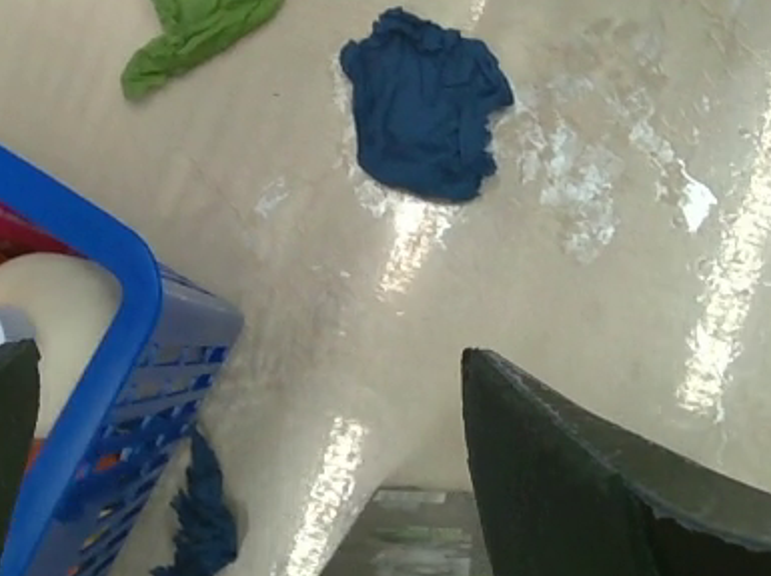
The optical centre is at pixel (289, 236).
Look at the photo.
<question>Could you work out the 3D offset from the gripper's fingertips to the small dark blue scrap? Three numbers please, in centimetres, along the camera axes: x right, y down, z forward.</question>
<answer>(-3.7, 12.1, 24.9)</answer>
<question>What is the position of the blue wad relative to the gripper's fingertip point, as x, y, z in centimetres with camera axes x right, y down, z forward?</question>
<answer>(7.8, -9.2, 24.9)</answer>
